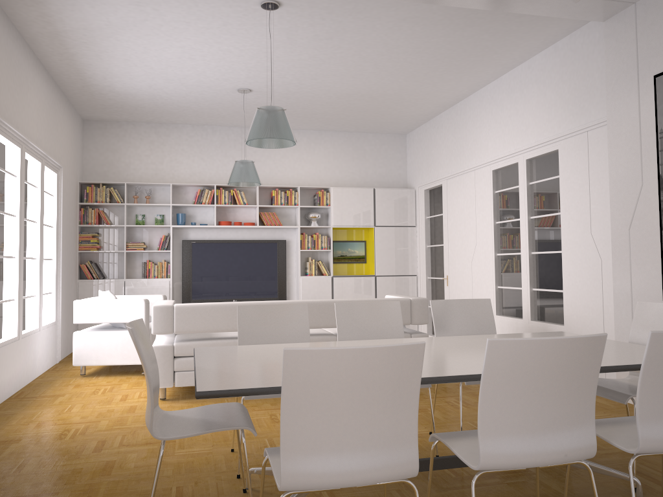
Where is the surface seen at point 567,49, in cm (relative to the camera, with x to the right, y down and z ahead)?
(241, -191, 586)

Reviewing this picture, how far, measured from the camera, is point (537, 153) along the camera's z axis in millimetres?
6367

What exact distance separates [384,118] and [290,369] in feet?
25.3

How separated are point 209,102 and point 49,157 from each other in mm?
2310

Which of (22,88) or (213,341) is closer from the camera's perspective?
(213,341)

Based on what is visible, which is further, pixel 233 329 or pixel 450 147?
pixel 450 147

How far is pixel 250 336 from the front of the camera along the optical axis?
3.72 metres

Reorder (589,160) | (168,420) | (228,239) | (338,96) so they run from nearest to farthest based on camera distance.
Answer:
1. (168,420)
2. (589,160)
3. (338,96)
4. (228,239)

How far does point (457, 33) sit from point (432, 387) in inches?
138

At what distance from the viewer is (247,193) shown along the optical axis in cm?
942

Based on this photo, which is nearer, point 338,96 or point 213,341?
point 213,341

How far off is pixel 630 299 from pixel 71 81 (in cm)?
665

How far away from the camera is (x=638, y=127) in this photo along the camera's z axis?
15.5 feet

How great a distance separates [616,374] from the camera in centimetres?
496

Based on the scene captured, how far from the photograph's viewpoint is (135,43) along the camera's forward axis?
5.94 m

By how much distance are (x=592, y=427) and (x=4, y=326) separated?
5118 millimetres

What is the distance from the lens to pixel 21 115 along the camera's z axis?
567cm

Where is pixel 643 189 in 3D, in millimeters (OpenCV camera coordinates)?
(2534, -384, 4666)

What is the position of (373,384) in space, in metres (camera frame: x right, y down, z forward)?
(0.14, 0.48, 1.86)

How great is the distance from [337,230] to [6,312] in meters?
5.44

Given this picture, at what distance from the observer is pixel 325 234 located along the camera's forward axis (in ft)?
31.8

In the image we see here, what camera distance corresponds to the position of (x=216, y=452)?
3668 mm

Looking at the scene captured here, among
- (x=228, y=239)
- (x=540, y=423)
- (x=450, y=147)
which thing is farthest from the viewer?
(x=228, y=239)
